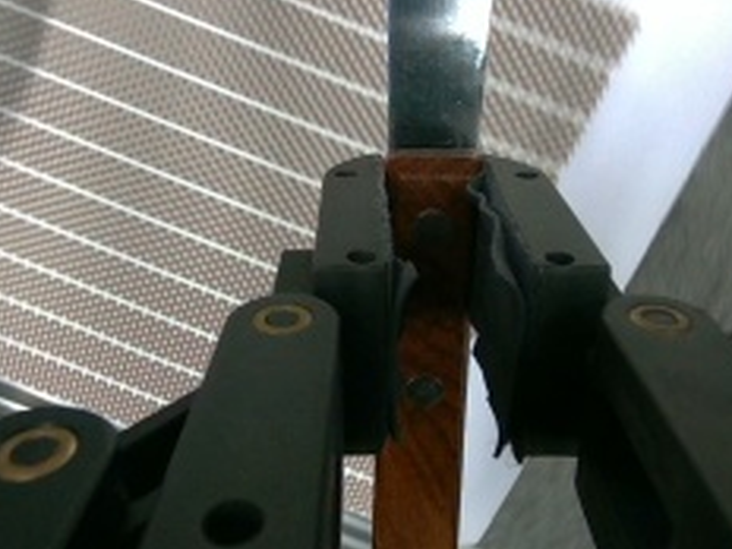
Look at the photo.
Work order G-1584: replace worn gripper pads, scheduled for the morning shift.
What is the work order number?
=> G-1584
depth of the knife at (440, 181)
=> Roughly 0.099 m.
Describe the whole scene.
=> A dark gripper with two jaws is closed around a wooden handle with a shiny metal blade extending from it. Behind it is a brownish woven surface with light stripes, lying next to a plain white area. A grey surface shows at the right side.
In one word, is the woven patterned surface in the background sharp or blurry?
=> Blurry
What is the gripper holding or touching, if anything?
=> The gripper is holding a knife by its brown wooden handle.
